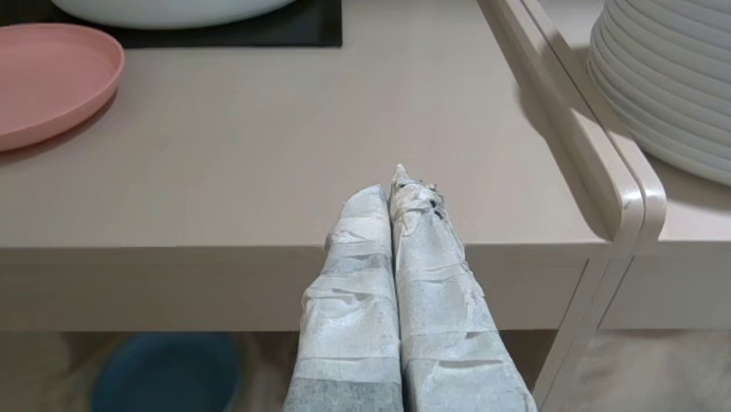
Prompt: Find the distance between the spot at pixel (454, 60) and the camera.
Response: 47.6 cm

Prompt: How much distance separates the camera from the spot at pixel (242, 119)?
Response: 40.2 cm

Prompt: Locate the blue plate and estimate the distance from the camera (cm).
Response: (165, 393), 67.2 cm

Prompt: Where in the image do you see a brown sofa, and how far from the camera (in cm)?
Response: I don't see the brown sofa anywhere in the frame.

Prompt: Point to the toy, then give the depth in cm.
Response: I can't tell, because I don't see any toy.

